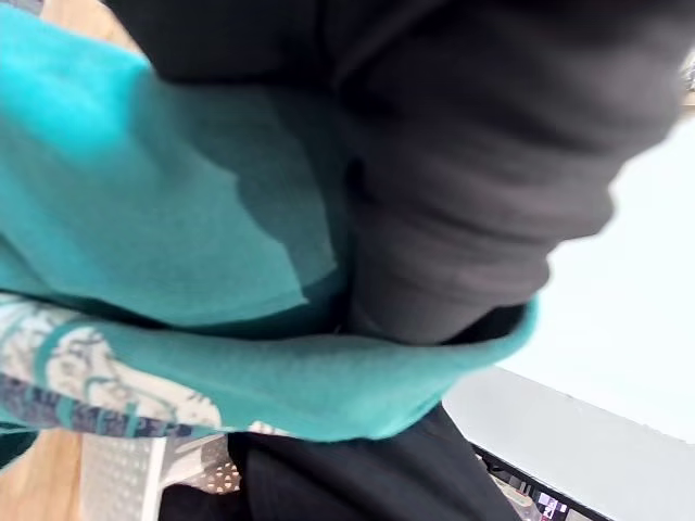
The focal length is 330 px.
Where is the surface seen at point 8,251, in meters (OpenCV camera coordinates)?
(-0.078, -0.004, 0.073)

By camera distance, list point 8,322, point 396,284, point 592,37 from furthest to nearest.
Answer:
point 8,322, point 396,284, point 592,37

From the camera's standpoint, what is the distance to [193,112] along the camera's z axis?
0.064 m

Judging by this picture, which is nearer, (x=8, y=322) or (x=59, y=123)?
(x=59, y=123)

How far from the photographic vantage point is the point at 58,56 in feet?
0.236

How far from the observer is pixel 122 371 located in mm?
77

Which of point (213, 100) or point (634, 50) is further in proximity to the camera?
point (213, 100)

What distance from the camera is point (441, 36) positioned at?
3.9cm

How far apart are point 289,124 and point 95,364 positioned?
0.235ft

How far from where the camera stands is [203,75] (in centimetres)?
6.4

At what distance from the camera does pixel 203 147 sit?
0.063 meters

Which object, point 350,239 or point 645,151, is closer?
point 645,151

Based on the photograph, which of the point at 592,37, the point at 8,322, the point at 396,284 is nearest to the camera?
the point at 592,37

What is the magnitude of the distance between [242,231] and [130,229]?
0.076 feet

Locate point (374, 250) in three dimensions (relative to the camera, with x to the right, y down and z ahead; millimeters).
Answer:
(3, -4, 60)

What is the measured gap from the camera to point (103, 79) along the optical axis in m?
0.066

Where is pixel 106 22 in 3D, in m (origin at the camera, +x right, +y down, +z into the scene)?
(-0.145, -0.146, 0.188)

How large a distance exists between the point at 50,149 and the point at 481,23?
0.077 meters

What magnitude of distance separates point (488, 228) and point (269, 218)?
0.142 ft

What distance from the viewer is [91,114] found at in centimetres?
6.3

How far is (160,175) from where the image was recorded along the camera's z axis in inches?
2.50

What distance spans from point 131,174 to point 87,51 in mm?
39
